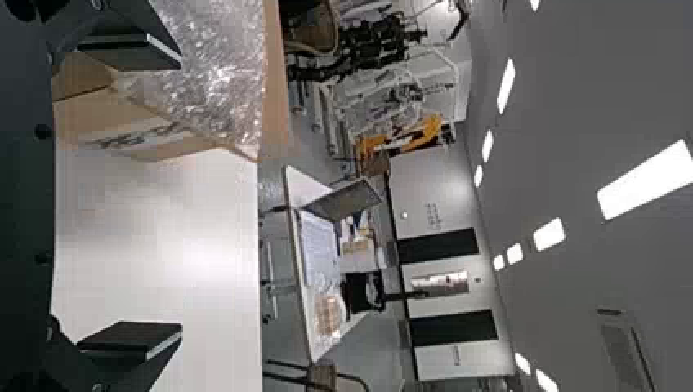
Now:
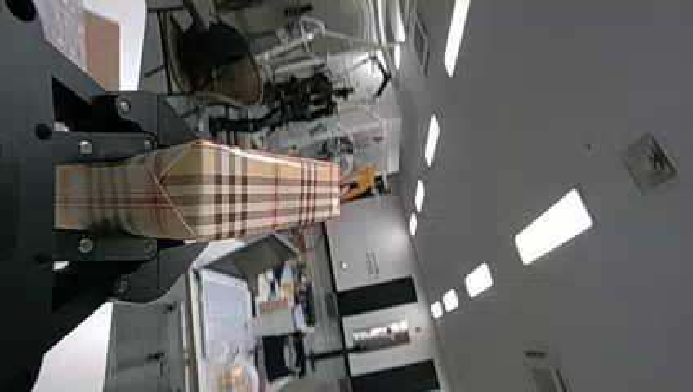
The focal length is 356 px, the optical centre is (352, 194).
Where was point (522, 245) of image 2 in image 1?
[604, 200]
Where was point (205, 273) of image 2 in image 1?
[303, 213]
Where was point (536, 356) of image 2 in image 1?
[609, 314]
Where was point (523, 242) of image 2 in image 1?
[607, 197]
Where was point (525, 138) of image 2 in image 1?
[622, 81]
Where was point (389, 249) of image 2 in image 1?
[452, 200]
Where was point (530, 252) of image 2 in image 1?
[614, 207]
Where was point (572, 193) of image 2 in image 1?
[678, 144]
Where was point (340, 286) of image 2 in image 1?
[401, 235]
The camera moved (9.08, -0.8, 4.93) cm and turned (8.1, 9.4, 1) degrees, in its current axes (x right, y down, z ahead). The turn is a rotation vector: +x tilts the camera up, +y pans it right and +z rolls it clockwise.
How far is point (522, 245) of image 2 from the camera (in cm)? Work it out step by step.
In image 1: (604, 200)
Lens distortion: small
Without the rotation = (604, 200) rotated by (-8.1, -9.4, -1) degrees = (527, 244)
Parallax in x = 527 - 522 = 5 px, too small to triangulate
Depth by eye: about 339.6 cm
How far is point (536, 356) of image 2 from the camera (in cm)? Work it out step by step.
In image 1: (609, 314)
Lens distortion: small
Without the rotation = (609, 314) rotated by (-8.1, -9.4, -1) degrees = (542, 354)
Parallax in x = 542 - 536 = 6 px, too small to triangulate
Depth by eye: about 363.4 cm
